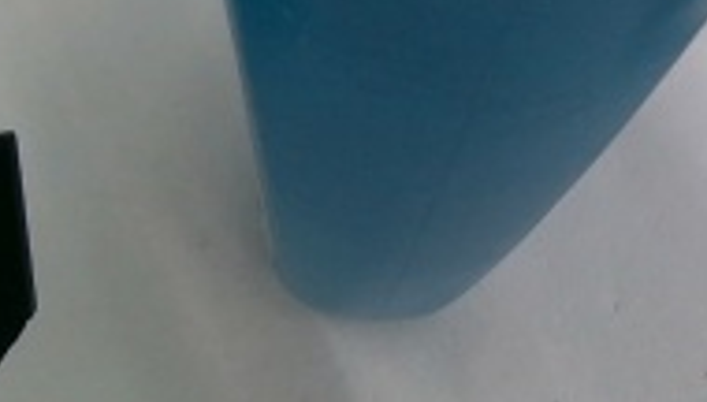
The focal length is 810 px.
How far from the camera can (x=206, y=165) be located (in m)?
0.184

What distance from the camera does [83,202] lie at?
0.180 meters

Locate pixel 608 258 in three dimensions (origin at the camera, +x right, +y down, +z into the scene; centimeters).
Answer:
(5.6, 1.2, 18.2)

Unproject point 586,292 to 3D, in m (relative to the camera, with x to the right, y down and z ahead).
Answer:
(0.050, 0.019, 0.180)

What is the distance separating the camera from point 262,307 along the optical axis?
17.7 centimetres

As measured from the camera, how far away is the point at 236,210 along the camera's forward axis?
7.14 inches

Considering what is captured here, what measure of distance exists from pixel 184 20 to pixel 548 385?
0.117 metres

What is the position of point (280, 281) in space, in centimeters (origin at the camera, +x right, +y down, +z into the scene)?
(-1.6, 1.7, 17.7)

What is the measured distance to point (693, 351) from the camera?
178mm

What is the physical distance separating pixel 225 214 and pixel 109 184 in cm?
2.7

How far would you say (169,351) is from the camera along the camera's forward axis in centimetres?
17.3

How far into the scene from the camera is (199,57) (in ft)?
0.623

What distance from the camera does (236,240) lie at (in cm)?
18.0

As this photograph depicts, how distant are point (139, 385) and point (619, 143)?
0.391ft

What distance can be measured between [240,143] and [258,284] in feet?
0.107

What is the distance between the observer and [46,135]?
183mm

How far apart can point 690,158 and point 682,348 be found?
43 millimetres
